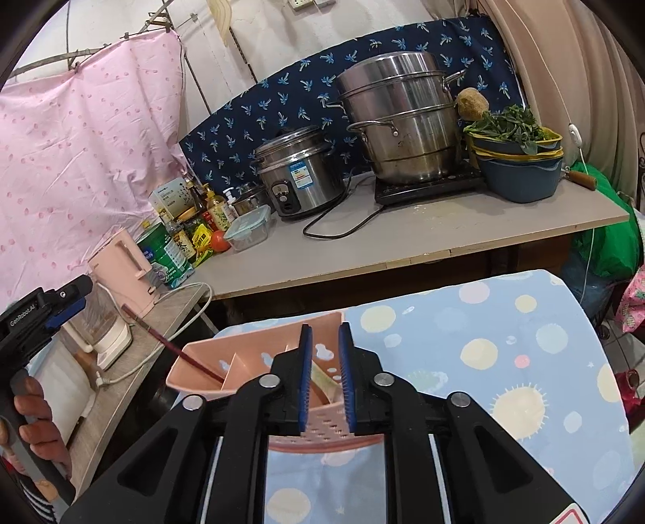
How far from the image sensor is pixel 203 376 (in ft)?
0.788

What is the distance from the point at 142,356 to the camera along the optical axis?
1.342 feet

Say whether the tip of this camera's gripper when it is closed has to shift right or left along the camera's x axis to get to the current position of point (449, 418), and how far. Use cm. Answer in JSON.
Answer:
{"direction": "right", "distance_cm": 3.6}

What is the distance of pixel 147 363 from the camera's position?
0.391m

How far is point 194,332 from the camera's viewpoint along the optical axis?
24.16 inches

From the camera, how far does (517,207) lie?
39.6 centimetres

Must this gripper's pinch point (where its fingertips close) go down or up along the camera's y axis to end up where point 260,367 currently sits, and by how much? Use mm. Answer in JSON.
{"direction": "down", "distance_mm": 63}

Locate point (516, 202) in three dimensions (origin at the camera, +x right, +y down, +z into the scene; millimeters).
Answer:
(417, -148, 409)

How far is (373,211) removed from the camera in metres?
0.616

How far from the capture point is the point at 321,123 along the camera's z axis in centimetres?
82.4

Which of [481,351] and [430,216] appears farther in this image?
[430,216]

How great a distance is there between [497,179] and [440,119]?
0.183m

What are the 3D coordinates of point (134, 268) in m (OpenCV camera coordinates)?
(-0.553, -0.008, 0.575)

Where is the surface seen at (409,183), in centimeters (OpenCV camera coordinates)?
(20.8, -21.3, 55.9)

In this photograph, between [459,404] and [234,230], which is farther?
[234,230]

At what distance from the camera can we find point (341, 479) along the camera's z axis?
0.623ft

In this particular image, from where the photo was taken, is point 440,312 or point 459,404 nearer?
point 459,404

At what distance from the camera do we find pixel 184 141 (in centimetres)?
94.7

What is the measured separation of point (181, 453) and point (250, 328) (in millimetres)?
454

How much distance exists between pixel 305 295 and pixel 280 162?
39.4cm

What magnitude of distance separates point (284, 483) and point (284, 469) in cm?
1.9

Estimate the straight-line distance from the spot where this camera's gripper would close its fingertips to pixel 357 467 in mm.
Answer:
181

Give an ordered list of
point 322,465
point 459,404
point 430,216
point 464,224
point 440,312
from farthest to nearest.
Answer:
point 430,216 > point 464,224 > point 440,312 > point 322,465 > point 459,404

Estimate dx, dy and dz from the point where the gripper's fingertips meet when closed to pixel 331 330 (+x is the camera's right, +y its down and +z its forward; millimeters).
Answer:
(4, 12, 69)

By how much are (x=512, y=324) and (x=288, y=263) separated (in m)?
0.455

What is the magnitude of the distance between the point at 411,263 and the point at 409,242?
1.95 inches

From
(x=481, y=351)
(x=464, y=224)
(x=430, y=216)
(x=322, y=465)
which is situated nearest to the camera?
(x=322, y=465)
